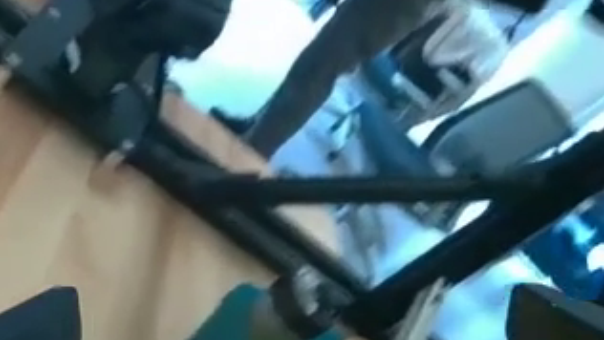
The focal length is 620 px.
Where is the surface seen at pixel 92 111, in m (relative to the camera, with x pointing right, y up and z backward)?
(-0.168, 0.047, -0.487)

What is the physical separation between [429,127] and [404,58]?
17.32 inches

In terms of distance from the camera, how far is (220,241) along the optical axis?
0.559 meters

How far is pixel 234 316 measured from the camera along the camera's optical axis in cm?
39.6

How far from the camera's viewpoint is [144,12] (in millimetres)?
437

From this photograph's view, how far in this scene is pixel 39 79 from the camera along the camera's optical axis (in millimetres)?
466

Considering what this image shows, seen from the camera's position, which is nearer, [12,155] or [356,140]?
[12,155]

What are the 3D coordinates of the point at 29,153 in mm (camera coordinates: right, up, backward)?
(-198, 12, -434)

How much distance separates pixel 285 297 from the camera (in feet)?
1.257

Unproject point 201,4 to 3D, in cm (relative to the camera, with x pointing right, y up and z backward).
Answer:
(-7.3, 11.8, -44.7)

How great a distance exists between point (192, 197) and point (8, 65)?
0.186 metres

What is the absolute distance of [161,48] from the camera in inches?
18.41

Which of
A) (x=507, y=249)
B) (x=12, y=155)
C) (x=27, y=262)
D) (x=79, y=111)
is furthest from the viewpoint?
(x=507, y=249)

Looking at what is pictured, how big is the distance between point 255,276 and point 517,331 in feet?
1.539

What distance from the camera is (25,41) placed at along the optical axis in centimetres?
47.6

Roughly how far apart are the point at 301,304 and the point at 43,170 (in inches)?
8.30

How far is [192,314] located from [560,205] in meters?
0.331

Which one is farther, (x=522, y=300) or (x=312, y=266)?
(x=312, y=266)

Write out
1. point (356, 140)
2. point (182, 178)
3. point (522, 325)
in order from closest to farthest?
point (522, 325)
point (182, 178)
point (356, 140)

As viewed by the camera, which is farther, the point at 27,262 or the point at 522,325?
the point at 27,262

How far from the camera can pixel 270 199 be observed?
1.795 feet

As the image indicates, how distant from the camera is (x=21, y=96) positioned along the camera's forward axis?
46.9 centimetres

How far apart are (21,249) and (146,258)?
10.6 cm
